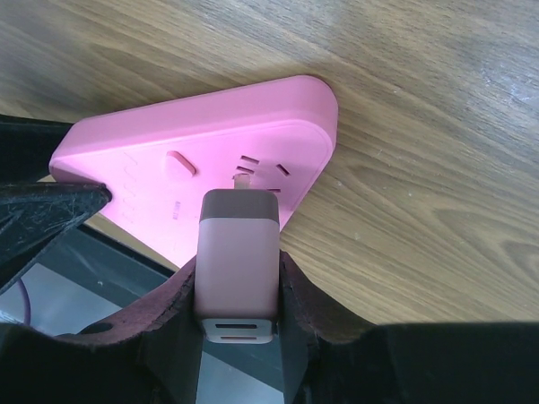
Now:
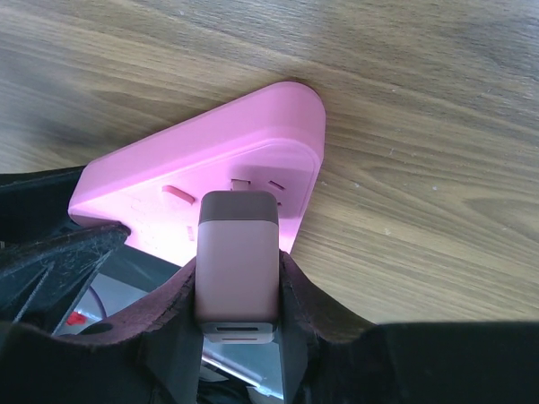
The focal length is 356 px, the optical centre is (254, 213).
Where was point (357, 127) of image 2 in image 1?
[353, 123]
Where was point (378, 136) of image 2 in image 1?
[371, 135]
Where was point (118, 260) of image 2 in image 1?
[61, 246]
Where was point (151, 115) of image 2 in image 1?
[149, 81]
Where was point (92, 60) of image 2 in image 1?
[103, 11]
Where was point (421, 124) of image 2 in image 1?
[412, 128]
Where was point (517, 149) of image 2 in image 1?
[487, 163]
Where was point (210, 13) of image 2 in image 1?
out of view
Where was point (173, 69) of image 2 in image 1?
[188, 35]
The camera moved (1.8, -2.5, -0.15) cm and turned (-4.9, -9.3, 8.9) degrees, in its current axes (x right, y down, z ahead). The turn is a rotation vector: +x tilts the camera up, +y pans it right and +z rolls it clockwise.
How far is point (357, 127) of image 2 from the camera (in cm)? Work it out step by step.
In image 1: (353, 123)
Lens distortion: small
With the camera's turn undone = (353, 123) rotated by (4.9, 9.3, -8.9) degrees = (403, 63)
Disparity in y = 63 − 127 = -64 px
Pixels from centre = 63 − 213 = -150 px
Depth = (focal length × move down − pixels from centre × move ahead) ÷ disparity = (356 × (-2.5) − (-150) × (-0.15)) ÷ (-64) = (-890 − 22.5) ÷ (-64) = -912.5 ÷ (-64) = 14.3 cm
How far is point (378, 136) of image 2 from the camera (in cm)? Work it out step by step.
In image 1: (371, 135)
Lens distortion: small
With the camera's turn undone = (371, 135) rotated by (4.9, 9.3, -8.9) degrees = (425, 72)
Disparity in y = 72 − 136 = -64 px
Pixels from centre = 72 − 213 = -141 px
Depth = (focal length × move down − pixels from centre × move ahead) ÷ disparity = (356 × (-2.5) − (-141) × (-0.15)) ÷ (-64) = (-890 − 21.15) ÷ (-64) = -911.15 ÷ (-64) = 14.2 cm
